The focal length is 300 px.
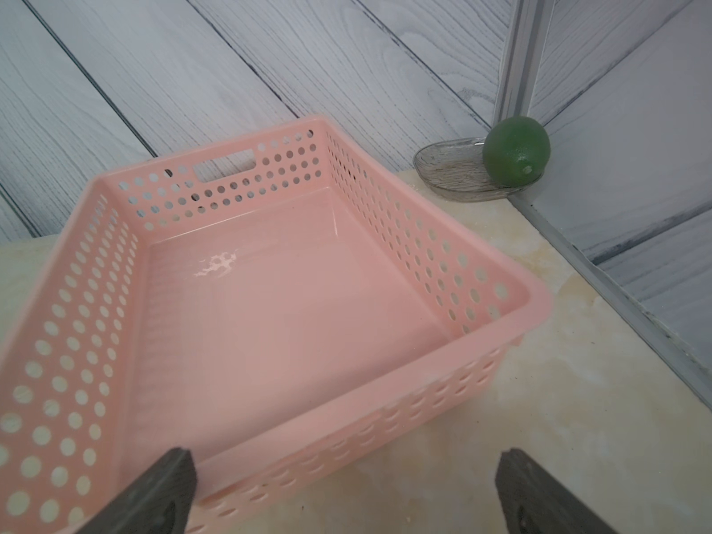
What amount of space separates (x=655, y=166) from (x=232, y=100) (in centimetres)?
42.7

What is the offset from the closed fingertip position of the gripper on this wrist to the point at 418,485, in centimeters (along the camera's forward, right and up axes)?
(5.8, 3.2, -5.2)

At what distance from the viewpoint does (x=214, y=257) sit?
0.30 m

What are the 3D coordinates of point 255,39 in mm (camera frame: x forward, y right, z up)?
(333, -110, 233)

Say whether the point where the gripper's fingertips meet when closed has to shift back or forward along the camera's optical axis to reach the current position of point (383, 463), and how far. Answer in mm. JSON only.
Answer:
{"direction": "forward", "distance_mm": 66}

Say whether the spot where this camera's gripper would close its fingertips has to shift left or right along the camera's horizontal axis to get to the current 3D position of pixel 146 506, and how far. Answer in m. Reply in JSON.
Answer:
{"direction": "left", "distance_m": 0.050}

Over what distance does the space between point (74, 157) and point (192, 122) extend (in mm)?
165

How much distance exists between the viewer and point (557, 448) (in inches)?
6.27

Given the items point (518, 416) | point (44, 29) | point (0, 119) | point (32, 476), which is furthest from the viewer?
point (0, 119)

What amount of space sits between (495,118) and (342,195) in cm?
23.8

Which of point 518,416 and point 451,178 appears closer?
point 518,416

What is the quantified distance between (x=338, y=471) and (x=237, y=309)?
0.15 meters

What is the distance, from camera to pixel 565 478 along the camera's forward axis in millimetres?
149

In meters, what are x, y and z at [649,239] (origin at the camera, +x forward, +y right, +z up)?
(0.254, 0.248, 0.021)

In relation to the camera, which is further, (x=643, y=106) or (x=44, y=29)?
(x=44, y=29)

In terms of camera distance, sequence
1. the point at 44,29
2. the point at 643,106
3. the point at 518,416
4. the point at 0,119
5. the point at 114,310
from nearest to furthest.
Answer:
1. the point at 518,416
2. the point at 114,310
3. the point at 643,106
4. the point at 44,29
5. the point at 0,119

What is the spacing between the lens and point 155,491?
0.07 m

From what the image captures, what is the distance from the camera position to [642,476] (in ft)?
0.48

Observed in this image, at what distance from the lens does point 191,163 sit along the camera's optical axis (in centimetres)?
31.7

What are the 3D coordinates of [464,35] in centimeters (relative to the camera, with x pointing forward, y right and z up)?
(35.2, 12.5, 24.9)

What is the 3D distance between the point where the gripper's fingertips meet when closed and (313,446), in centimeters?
1.9

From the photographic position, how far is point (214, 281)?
27.9 cm

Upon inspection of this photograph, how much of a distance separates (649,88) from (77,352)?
0.45m

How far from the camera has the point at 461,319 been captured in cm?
19.2

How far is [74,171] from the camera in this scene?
0.40m

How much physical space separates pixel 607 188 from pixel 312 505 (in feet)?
1.14

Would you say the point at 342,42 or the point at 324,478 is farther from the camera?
the point at 342,42
